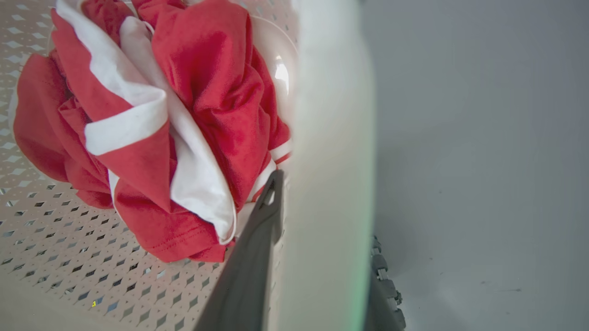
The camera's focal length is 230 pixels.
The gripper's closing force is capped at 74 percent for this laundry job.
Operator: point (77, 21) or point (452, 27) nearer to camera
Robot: point (77, 21)
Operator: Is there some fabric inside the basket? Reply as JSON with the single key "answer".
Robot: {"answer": "yes"}
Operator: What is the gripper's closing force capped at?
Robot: 74 percent
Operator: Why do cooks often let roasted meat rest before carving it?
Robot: Resting helps the meat keep more of its juices when it is cut.
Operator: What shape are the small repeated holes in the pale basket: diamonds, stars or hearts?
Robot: Diamonds
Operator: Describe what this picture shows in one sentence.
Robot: A close-up view from a gripper shows crumpled red and white fabric in a pale perforated basket, with the basket's blurry rim in front of a plain grey surface.
